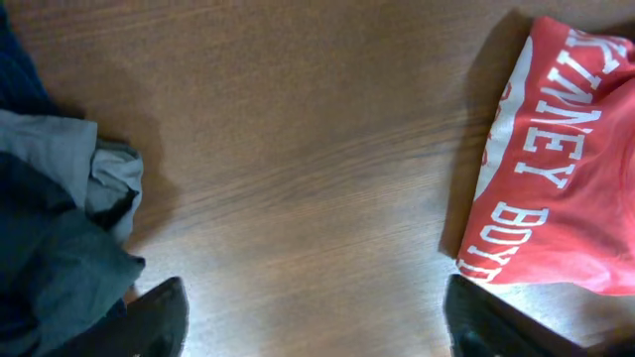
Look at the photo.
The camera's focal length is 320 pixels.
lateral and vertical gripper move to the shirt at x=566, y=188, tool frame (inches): right 8.4; down 2.2
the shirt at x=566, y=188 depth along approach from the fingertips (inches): 6.8
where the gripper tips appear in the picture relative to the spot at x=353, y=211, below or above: below
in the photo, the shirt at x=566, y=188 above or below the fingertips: above
